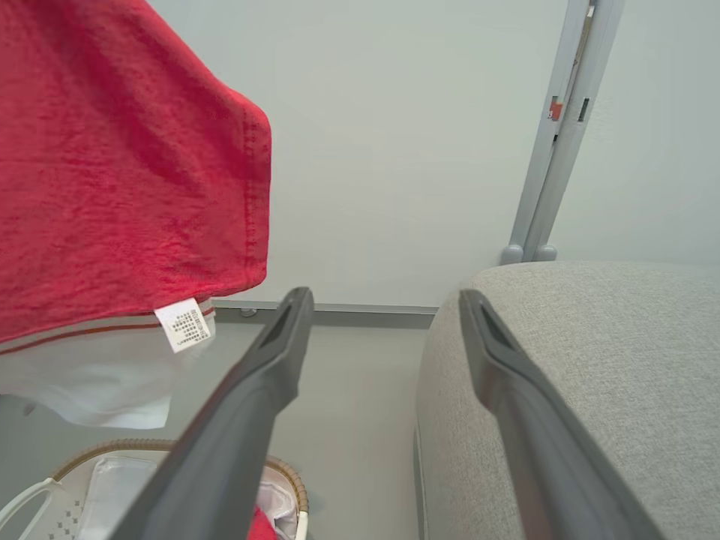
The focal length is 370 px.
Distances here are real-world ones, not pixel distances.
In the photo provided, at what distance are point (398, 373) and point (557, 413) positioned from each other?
696 millimetres

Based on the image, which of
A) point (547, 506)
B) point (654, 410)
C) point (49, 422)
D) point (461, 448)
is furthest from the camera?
point (49, 422)

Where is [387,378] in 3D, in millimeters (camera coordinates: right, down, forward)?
(55, 215, 727)

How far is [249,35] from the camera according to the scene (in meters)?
0.545

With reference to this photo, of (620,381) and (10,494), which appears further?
(10,494)

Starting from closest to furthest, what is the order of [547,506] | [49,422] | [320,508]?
[547,506] < [320,508] < [49,422]

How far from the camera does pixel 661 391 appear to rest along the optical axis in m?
0.255

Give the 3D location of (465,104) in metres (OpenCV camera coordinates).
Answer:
(0.171, -0.268, 0.587)

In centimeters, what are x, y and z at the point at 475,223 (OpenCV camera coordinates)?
(21.9, -8.9, 69.1)

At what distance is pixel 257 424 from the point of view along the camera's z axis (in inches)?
2.88

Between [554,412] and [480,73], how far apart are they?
616mm

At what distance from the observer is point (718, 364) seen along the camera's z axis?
26.9cm

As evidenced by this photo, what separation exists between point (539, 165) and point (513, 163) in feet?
0.159

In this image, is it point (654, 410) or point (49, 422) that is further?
point (49, 422)

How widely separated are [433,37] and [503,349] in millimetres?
591

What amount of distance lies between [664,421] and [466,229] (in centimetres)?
49.6

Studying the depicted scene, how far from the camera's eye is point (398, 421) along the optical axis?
642 mm

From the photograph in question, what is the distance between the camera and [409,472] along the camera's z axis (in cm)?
56.5

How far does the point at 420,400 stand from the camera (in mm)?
473

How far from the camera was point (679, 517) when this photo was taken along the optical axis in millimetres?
189

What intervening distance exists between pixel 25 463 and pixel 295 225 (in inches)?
22.79

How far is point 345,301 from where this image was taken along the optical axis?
31.46 inches

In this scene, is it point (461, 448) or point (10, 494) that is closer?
point (461, 448)
